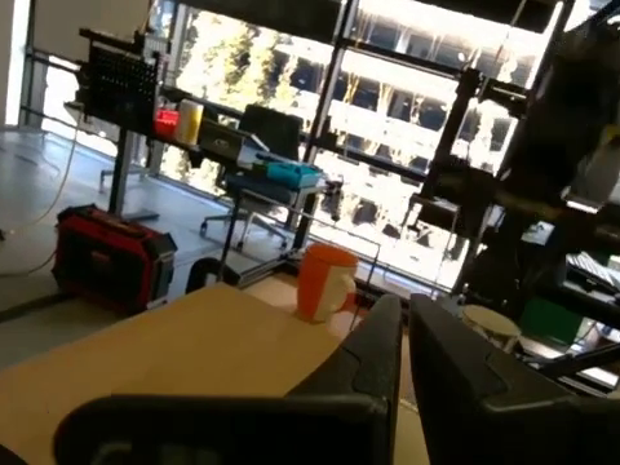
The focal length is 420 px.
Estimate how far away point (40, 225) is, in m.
2.42
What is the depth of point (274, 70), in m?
3.46
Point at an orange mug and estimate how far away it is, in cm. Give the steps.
Position in the image: (326, 291)
Endpoints: (324, 321), (329, 245)
Span in the image = sqrt((329 - 324)^2 + (321 - 245)^2) = 76 px
True span: about 11.8 cm
Depth = focal length * true span / span in the image = 420 * 11.8 / 76 = 65.2 cm
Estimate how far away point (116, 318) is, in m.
1.85
